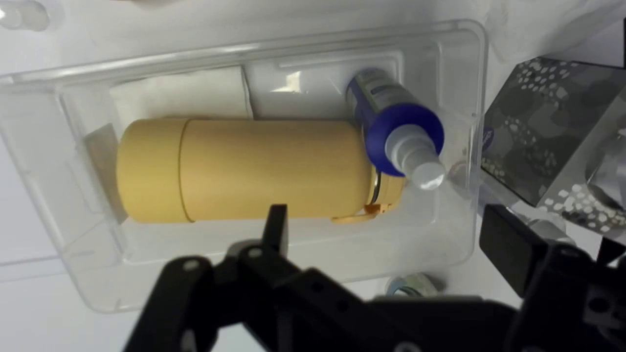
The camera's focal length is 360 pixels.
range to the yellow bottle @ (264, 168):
29 cm
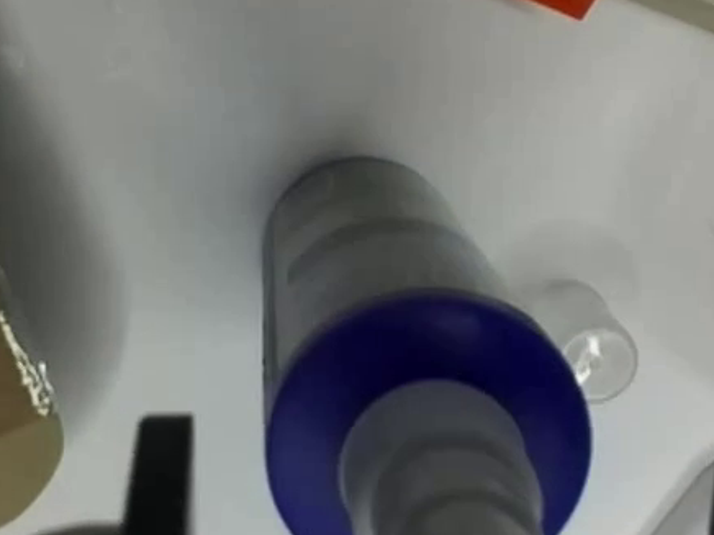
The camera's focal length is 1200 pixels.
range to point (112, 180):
30 cm
